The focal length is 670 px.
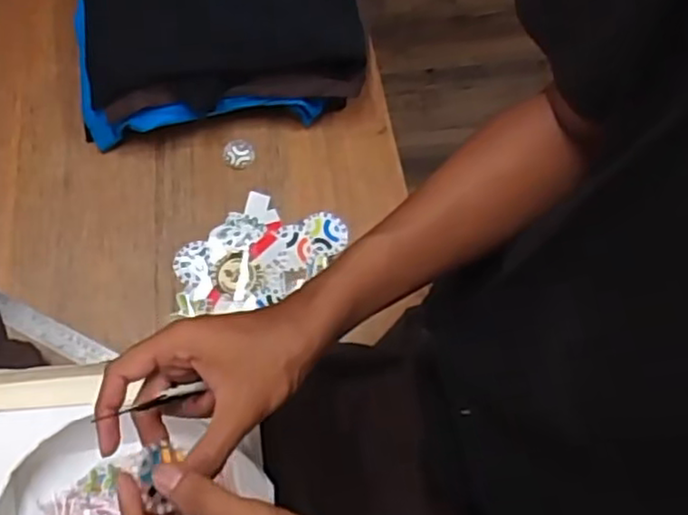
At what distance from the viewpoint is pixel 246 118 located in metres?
0.822

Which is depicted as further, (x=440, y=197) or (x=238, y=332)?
(x=440, y=197)

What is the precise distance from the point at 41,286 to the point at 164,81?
0.901 ft

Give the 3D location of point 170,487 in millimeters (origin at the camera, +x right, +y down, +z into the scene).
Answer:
(-98, 127, 386)

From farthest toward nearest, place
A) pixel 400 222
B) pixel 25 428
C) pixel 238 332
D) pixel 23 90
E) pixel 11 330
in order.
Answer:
pixel 23 90 > pixel 11 330 > pixel 25 428 > pixel 400 222 > pixel 238 332

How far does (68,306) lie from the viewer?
0.733 m

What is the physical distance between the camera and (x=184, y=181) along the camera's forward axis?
2.616ft

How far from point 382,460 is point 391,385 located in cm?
7.2

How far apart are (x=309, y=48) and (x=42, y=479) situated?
51.6cm

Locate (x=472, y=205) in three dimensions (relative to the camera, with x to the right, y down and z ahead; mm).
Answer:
(85, -38, 469)

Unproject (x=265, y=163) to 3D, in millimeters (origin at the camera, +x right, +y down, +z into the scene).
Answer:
(-96, -117, 812)

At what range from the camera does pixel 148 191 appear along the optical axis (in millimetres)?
784

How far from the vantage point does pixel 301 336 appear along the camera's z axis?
42.4cm

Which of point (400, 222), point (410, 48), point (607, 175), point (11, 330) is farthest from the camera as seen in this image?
point (410, 48)

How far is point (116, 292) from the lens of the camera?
74.2cm

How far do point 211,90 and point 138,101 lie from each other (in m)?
0.086

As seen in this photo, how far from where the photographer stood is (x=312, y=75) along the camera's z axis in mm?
768

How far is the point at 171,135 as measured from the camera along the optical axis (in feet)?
2.643

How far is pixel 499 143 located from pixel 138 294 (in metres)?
0.449

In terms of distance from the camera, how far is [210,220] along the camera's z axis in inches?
31.31

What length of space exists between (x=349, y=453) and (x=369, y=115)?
396 millimetres

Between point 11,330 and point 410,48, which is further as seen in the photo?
point 410,48
